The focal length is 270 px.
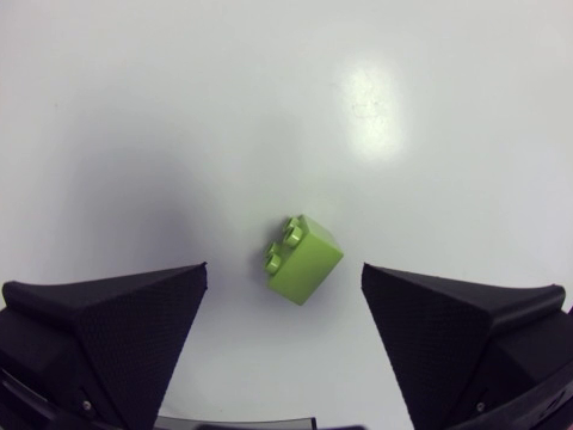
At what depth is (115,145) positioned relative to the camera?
0.128m

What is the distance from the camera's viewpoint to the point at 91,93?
11.9cm

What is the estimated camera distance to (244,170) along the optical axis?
0.135 meters

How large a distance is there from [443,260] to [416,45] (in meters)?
0.133

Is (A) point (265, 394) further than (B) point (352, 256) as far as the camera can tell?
Yes

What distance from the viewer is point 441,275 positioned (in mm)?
155

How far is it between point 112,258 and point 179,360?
0.279ft

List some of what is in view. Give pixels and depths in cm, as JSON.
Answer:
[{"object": "lime brick", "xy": [305, 259], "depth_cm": 11.4}]

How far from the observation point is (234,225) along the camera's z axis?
14.1 centimetres

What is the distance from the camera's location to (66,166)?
0.129 metres

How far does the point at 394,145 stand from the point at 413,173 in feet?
0.065

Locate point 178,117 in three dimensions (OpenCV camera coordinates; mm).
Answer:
(-56, -50, 127)

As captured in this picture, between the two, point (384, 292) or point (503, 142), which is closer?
point (384, 292)

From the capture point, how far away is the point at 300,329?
159 mm

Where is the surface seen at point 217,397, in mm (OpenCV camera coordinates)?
(-54, 145, 175)

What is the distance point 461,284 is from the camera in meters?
0.062

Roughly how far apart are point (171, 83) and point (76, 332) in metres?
0.127

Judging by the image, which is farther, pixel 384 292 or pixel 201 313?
pixel 201 313
